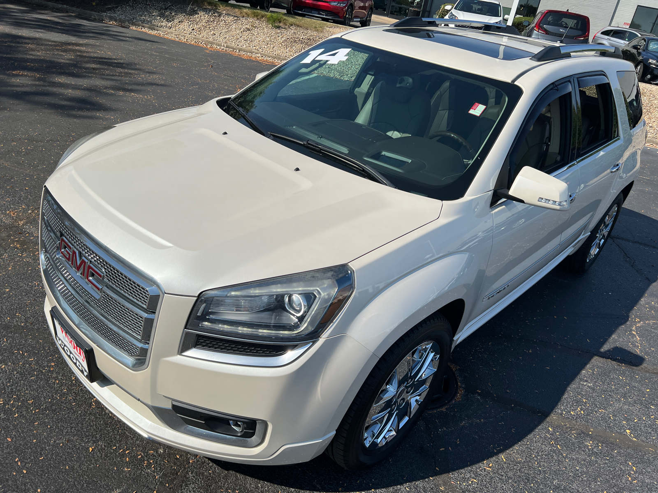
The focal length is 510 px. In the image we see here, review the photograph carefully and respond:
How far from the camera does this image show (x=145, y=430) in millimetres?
2025

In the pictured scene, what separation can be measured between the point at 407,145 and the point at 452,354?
1.50 meters

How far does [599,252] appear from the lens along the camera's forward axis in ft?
16.8

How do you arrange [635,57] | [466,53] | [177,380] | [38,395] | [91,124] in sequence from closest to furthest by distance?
[177,380] < [38,395] < [466,53] < [91,124] < [635,57]

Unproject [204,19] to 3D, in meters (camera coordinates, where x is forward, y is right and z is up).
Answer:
(13.76, -3.38, 6.18)

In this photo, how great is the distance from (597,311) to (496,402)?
185 cm

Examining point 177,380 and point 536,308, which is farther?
point 536,308

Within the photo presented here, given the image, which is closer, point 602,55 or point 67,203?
point 67,203

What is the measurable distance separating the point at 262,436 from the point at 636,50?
19.4 metres

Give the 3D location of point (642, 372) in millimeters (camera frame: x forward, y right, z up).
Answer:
(3695, 2291, -918)

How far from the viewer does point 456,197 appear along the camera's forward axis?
98.4 inches

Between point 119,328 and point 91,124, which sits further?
point 91,124

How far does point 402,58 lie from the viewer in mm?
3166

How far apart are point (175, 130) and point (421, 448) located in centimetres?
221

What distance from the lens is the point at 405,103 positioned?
3031 millimetres

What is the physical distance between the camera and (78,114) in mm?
6402

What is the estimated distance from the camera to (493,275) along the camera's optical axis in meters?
2.81

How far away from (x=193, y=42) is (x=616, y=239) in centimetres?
1073

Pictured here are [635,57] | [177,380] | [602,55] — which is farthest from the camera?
[635,57]

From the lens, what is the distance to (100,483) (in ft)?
7.24

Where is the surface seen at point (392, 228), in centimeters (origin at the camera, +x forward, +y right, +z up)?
(222, 28, 8)

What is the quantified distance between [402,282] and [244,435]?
88 centimetres

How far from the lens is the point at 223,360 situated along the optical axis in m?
1.86
